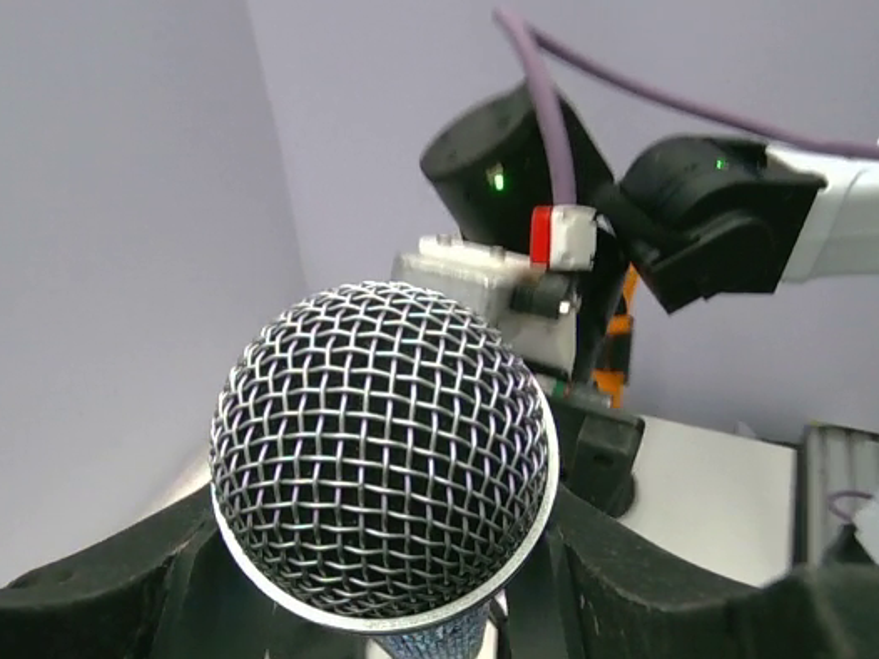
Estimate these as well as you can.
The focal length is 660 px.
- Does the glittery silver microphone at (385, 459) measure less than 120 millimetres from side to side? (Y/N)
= Y
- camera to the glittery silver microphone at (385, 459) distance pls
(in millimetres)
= 86
